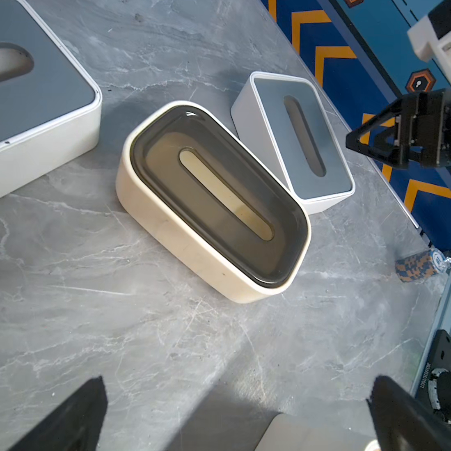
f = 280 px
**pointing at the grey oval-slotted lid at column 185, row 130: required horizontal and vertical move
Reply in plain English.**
To aim the arm at the grey oval-slotted lid at column 185, row 130, jog it 55 mm left and 52 mm up.

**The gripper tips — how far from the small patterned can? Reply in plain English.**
The small patterned can sits 446 mm from the gripper's fingertips.

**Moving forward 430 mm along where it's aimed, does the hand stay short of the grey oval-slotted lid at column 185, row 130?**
no

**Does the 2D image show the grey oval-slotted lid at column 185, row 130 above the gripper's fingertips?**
Yes.

